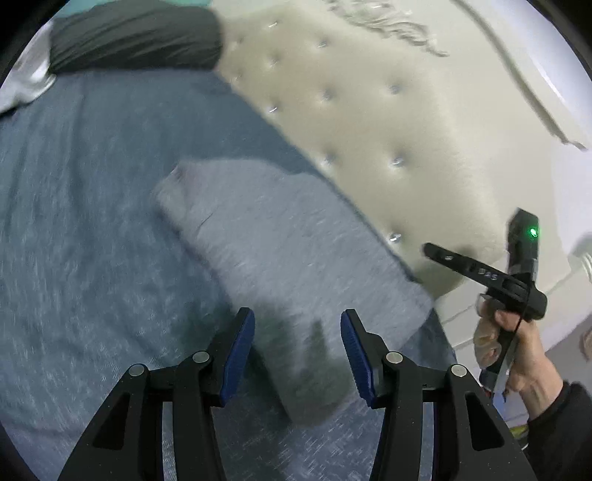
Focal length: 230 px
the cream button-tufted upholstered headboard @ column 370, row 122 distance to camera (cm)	35.1
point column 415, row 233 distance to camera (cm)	36.6
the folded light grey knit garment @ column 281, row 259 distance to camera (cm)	21.5
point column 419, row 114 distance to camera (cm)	29.6
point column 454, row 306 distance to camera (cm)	36.7
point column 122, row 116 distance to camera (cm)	25.7
